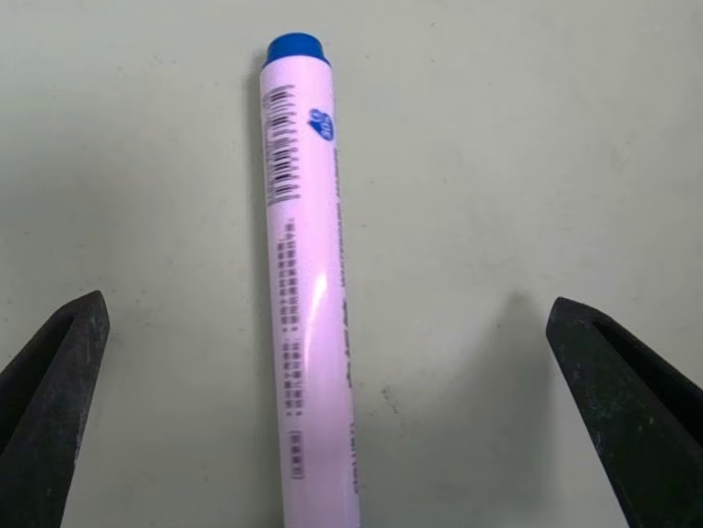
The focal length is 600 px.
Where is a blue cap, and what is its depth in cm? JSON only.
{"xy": [295, 42], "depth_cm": 12.9}
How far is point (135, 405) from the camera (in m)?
0.13
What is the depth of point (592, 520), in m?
0.13
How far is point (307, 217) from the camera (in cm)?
12.4
